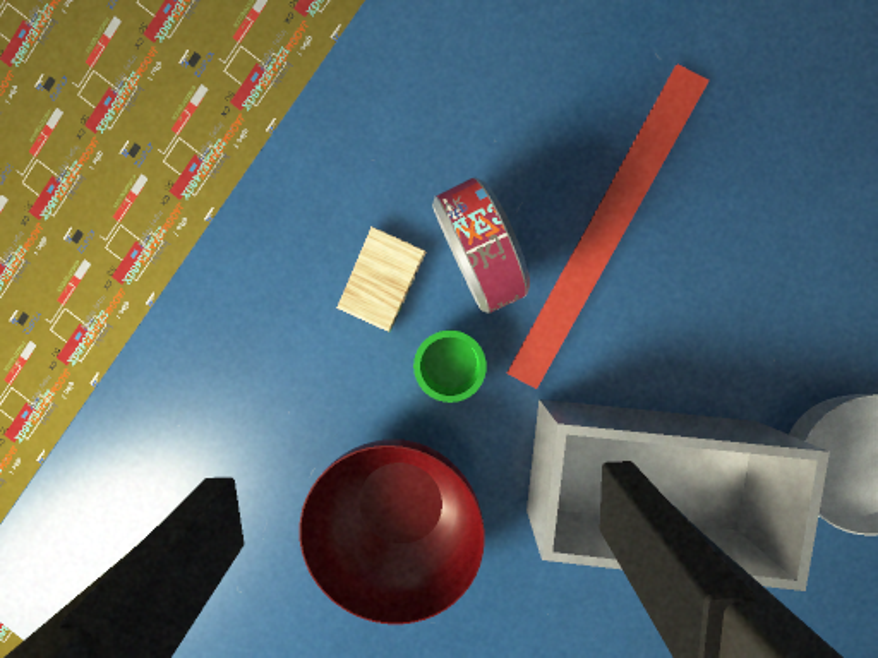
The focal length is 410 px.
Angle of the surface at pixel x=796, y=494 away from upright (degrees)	0
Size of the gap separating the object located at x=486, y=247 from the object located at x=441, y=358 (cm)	2.3
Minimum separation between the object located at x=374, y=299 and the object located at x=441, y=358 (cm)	2.7
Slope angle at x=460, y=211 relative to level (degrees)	29
